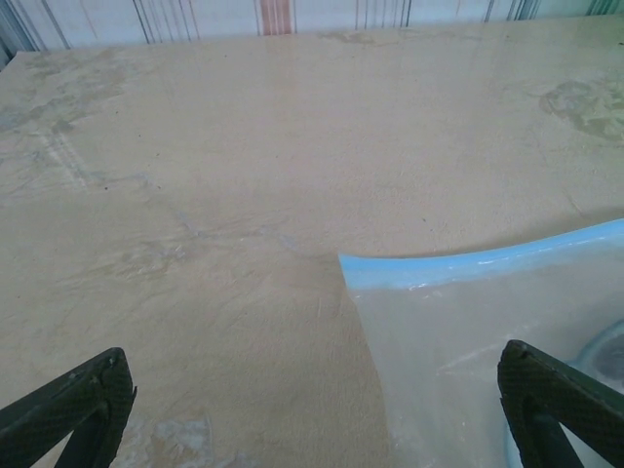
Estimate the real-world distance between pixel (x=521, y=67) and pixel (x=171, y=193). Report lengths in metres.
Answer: About 0.30 m.
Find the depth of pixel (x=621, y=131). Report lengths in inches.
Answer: The camera is 10 in from pixel (x=621, y=131).
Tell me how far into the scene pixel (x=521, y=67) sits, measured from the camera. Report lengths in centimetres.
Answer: 31 cm or so.
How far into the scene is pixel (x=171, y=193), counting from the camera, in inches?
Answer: Pixel (x=171, y=193) sits about 9 in away.
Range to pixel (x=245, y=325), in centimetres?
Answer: 18 cm, roughly.
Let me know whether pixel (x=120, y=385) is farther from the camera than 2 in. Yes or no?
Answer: yes
